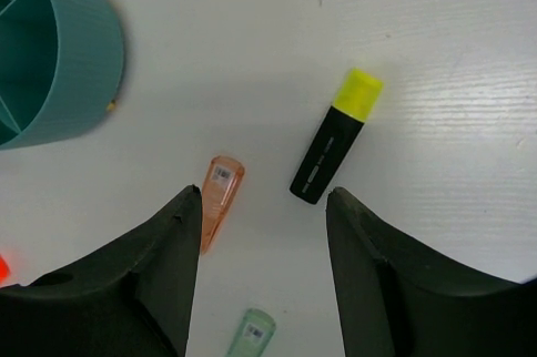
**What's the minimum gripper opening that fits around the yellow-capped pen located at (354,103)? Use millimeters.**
That'd be about 26 mm.

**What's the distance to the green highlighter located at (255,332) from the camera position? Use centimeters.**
Maybe 35 cm.

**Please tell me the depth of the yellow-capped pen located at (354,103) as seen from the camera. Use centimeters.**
31 cm.

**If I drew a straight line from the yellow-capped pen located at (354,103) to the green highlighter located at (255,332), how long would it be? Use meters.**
0.20 m or so.

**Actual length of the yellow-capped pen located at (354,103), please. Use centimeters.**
10 cm end to end.

